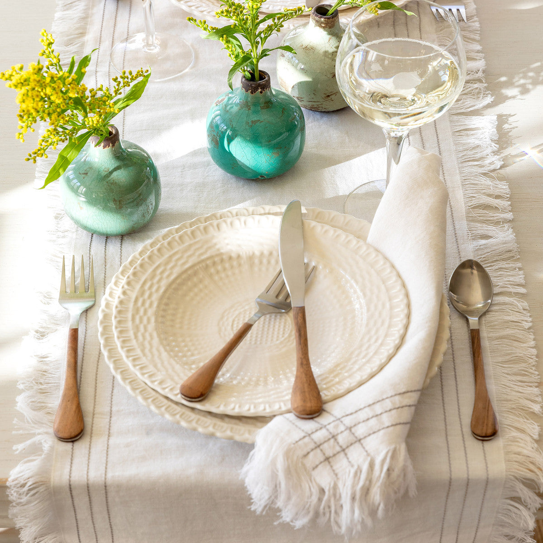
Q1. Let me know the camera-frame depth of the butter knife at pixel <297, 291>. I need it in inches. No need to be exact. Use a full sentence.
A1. The z-distance from the camera to the butter knife at pixel <297, 291> is 30 inches.

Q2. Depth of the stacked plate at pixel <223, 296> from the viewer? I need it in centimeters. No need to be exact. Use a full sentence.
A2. The estimated depth of the stacked plate at pixel <223, 296> from the camera is 80 centimeters.

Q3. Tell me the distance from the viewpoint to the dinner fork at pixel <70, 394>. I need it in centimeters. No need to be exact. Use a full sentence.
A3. The camera is separated from the dinner fork at pixel <70, 394> by 74 centimeters.

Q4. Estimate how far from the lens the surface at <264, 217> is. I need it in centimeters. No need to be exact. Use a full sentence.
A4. In camera coordinates, the surface at <264, 217> has a depth of 84 centimeters.

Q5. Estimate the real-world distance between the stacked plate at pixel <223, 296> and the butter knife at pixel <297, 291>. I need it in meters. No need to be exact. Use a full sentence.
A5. The estimated distance from the butter knife at pixel <297, 291> to the stacked plate at pixel <223, 296> is 0.07 meters.

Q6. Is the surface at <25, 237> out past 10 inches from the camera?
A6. Yes

